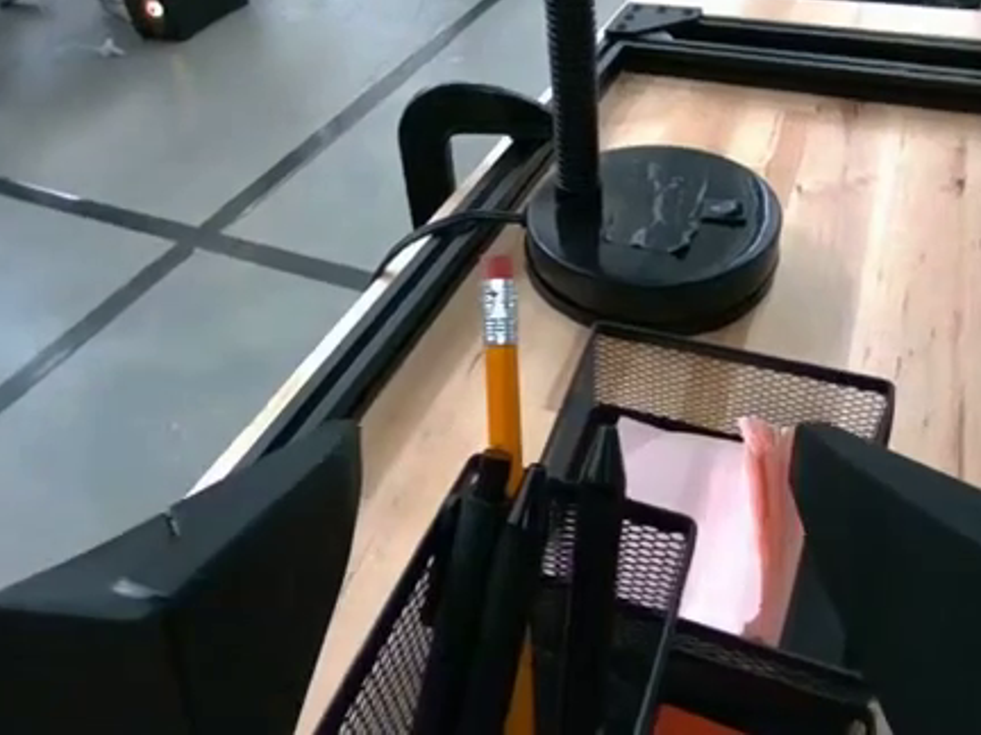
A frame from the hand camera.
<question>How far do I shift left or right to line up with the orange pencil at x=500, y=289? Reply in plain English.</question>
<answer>Roughly 1.6 centimeters to the left for the orange pencil at x=500, y=289.</answer>
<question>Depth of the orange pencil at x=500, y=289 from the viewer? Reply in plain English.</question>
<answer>That's 15.1 centimeters.</answer>
